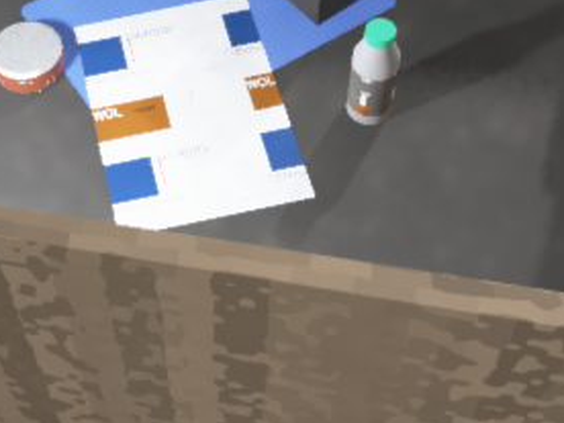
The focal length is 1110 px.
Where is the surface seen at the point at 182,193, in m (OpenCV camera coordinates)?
(-0.106, -0.019, 1.187)

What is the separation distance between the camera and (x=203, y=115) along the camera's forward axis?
1.240 meters

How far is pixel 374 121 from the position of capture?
1.237 meters

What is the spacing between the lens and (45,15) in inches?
51.63

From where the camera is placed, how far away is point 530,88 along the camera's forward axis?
1.272m

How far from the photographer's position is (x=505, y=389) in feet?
2.230

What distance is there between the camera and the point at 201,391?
0.765 meters

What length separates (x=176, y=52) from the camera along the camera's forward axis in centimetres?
128.6

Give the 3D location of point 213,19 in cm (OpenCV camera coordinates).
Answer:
(-8.0, -22.8, 131.3)

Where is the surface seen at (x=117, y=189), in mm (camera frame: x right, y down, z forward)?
(-176, -23, 1187)

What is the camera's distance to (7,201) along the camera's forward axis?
117.5 cm

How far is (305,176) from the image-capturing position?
120.3 centimetres
